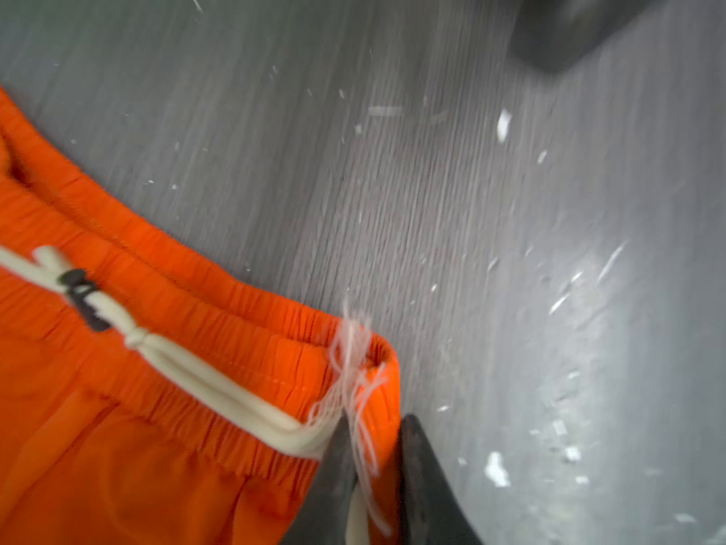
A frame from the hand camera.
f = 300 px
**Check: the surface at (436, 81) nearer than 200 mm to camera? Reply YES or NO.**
YES

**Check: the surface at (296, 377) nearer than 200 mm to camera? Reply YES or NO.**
YES

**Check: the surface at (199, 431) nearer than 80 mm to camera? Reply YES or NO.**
NO

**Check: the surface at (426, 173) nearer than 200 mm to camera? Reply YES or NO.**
YES

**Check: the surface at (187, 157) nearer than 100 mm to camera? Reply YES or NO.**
NO

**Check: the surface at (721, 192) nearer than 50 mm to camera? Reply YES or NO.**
NO

